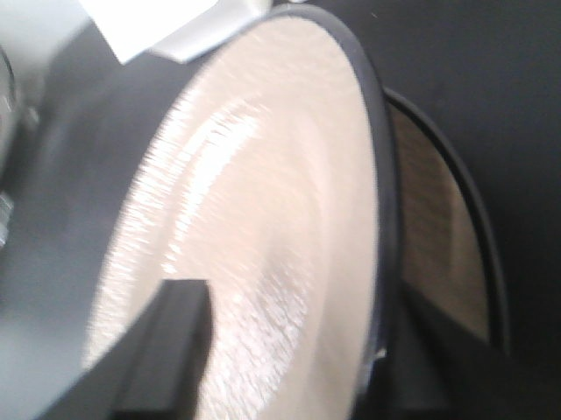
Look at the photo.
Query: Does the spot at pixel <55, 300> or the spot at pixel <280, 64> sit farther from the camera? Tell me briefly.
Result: The spot at pixel <55, 300> sits farther back.
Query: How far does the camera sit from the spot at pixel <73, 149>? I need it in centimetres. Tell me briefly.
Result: 60.6 cm.
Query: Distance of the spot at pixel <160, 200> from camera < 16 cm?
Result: Nope.
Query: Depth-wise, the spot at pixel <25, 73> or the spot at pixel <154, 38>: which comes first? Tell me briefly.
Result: Closer: the spot at pixel <154, 38>
